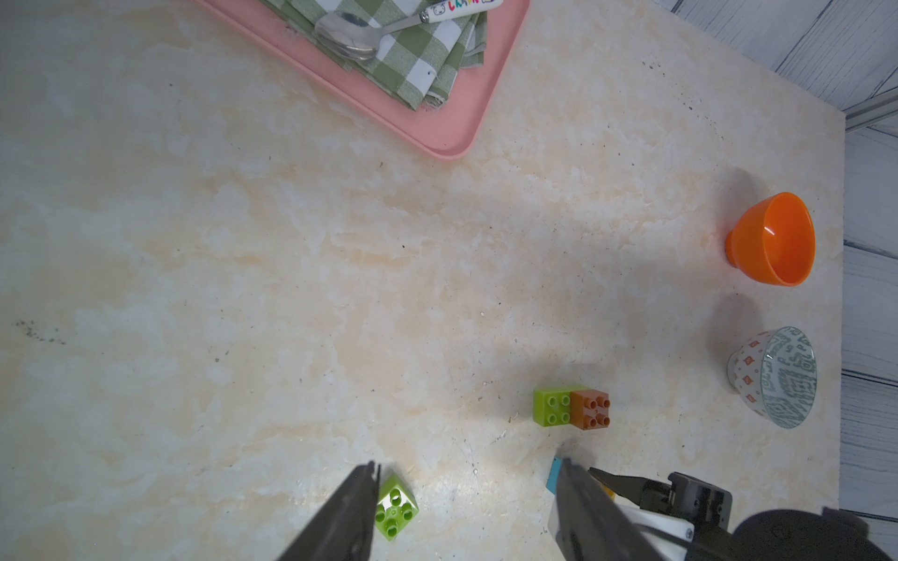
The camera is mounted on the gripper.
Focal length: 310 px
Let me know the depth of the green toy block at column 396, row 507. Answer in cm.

Approximately 26.3 centimetres.

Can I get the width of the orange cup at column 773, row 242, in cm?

Approximately 10.8 centimetres.

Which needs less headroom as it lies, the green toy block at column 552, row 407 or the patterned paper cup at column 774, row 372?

The green toy block.

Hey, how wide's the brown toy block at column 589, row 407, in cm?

Approximately 3.6 centimetres.

